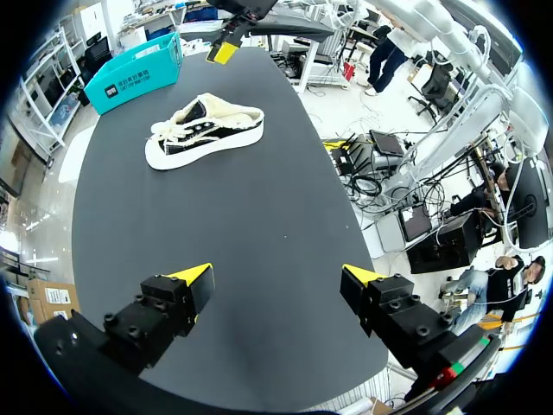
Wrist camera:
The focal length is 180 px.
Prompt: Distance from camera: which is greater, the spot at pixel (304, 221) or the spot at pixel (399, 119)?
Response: The spot at pixel (399, 119)

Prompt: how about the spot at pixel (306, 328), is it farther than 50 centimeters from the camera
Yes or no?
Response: No

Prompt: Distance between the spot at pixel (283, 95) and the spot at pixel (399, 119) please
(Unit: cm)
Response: 215.7 centimeters

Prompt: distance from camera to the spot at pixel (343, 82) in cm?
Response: 166.2 centimeters

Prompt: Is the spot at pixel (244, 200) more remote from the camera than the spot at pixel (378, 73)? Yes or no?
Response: No

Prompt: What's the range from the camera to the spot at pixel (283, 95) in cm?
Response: 44.6 centimeters

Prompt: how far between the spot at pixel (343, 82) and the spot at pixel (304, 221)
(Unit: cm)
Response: 206.6 centimeters

